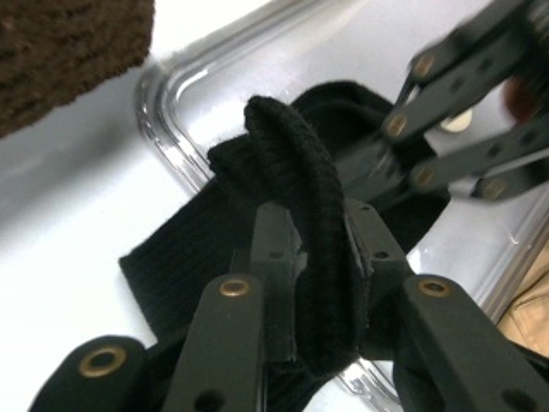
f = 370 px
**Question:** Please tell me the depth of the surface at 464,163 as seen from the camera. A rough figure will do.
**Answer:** 126 millimetres.

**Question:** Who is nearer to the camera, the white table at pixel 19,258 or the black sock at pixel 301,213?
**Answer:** The nearer one is the black sock.

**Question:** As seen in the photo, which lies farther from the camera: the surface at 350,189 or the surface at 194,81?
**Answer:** The surface at 194,81 is the more distant one.

